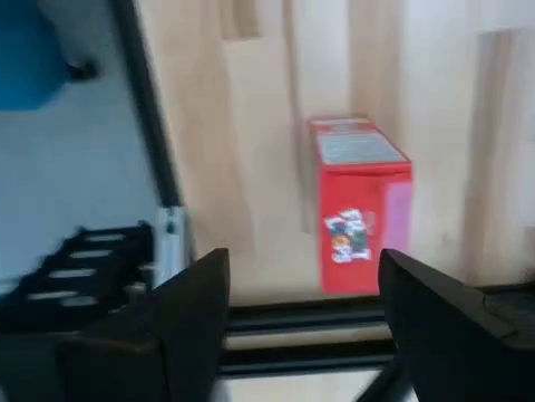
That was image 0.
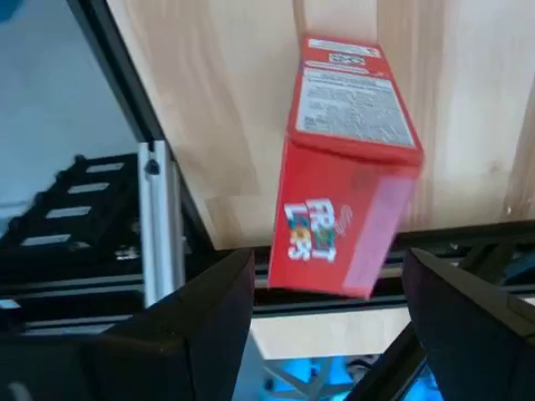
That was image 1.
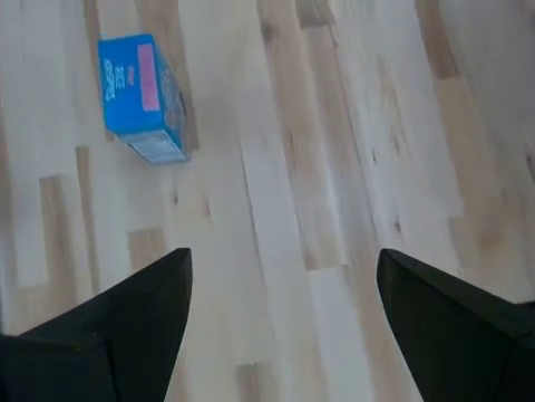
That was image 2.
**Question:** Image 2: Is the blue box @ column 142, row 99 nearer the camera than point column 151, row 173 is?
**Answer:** Yep.

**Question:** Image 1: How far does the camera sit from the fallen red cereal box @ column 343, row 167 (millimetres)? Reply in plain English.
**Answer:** About 111 millimetres.

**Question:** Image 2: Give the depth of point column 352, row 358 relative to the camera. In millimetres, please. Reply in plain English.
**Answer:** Somewhere near 361 millimetres.

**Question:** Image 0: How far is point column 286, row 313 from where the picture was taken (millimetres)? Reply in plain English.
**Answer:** Maybe 343 millimetres.

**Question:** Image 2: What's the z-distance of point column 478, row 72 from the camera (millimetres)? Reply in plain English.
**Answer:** I'd say 405 millimetres.

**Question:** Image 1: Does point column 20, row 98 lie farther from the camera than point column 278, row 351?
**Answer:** Yep.

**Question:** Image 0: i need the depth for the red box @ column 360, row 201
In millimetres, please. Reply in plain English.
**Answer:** 168 millimetres, roughly.

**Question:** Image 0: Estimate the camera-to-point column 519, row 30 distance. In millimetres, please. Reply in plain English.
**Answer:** Around 247 millimetres.

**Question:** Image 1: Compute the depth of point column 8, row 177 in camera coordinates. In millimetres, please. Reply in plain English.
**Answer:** I'd say 1318 millimetres.

